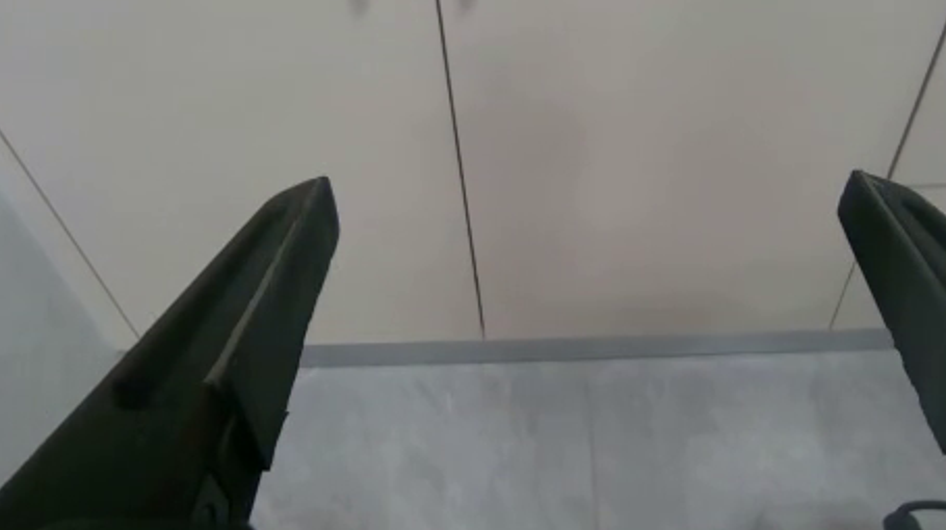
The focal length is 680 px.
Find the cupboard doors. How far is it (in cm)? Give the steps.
Pixel: (566, 75)
Edge pixels: (458, 91), (915, 91)
Apparent size = 915 − 458 = 457 px
Real size ≈ 38.3 cm
Distance = focal length × real size ÷ apparent size = 680 × 38.3 ÷ 457 = 57.0 cm
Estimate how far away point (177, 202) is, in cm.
62.1
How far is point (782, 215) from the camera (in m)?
0.657
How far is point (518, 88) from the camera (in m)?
0.553
